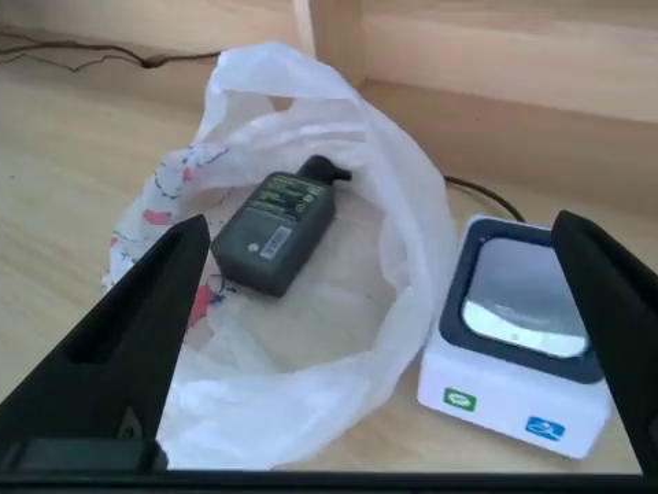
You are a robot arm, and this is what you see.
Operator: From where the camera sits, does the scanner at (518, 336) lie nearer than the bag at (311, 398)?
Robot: no
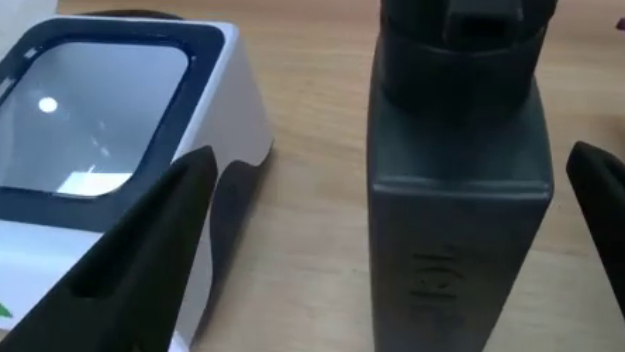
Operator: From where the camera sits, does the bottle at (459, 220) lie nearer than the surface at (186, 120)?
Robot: yes
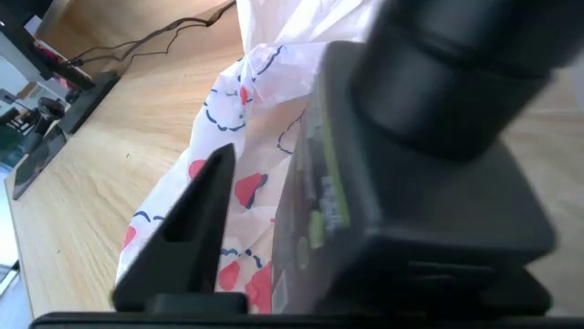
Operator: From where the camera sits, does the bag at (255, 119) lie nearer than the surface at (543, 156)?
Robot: no
